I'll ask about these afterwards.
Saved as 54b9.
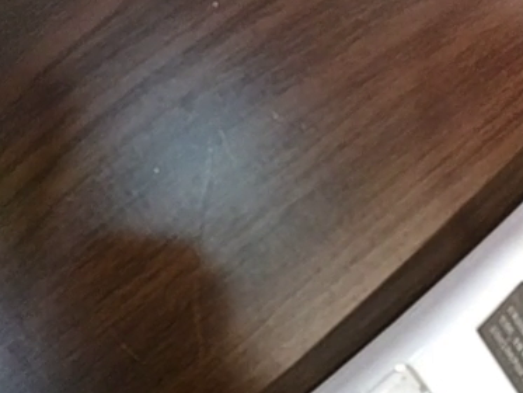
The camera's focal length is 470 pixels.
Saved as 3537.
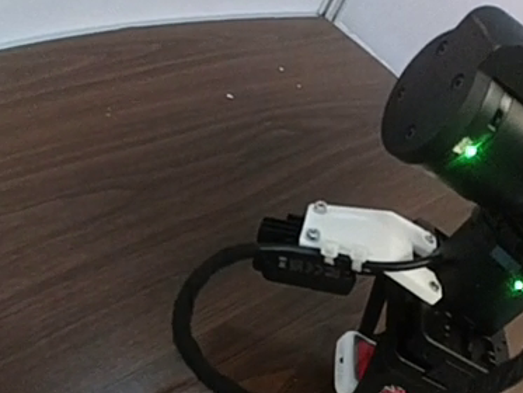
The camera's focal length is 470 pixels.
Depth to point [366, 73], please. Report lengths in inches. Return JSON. {"answer_in": 26.5}
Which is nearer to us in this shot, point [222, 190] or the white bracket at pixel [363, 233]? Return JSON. {"answer": "white bracket at pixel [363, 233]"}
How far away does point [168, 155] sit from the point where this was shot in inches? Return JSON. {"answer_in": 16.4}
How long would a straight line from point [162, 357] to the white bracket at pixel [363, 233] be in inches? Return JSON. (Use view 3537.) {"answer_in": 6.1}
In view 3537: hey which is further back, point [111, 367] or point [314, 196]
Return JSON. {"answer": "point [314, 196]"}
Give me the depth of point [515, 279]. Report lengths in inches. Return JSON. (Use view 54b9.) {"answer_in": 3.7}
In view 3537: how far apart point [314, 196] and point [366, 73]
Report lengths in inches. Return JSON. {"answer_in": 12.3}
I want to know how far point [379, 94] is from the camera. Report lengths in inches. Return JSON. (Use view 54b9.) {"answer_in": 4.5}
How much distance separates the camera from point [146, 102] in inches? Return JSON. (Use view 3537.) {"answer_in": 18.0}
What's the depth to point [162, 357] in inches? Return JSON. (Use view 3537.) {"answer_in": 11.3}
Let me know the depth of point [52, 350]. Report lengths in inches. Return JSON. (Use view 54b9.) {"answer_in": 3.7}
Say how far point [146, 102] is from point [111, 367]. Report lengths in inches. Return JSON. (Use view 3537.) {"answer_in": 10.7}
